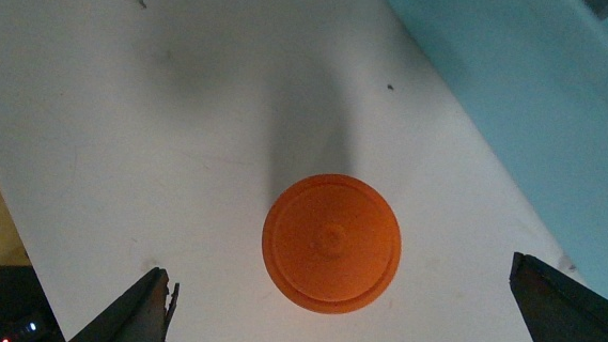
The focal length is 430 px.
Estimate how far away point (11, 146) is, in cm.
22.4
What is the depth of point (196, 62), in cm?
23.3
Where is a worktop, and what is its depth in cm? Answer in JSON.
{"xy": [215, 75], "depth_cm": 23.1}
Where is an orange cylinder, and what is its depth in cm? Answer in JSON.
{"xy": [331, 243], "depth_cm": 13.2}
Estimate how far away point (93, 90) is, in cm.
23.0
